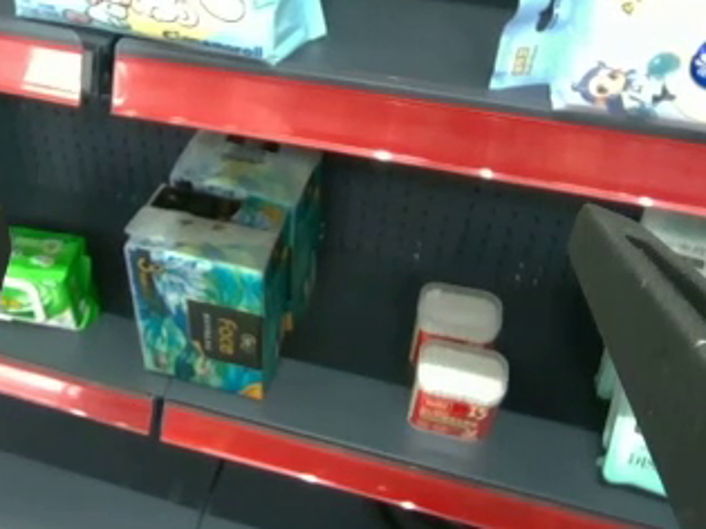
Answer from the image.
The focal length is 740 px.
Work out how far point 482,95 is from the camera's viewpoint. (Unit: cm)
46.6
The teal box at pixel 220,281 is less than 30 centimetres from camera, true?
No.
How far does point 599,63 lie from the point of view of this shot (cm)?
43.9
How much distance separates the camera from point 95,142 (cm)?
85.6
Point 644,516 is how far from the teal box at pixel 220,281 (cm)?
44.7
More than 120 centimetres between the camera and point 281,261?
No.
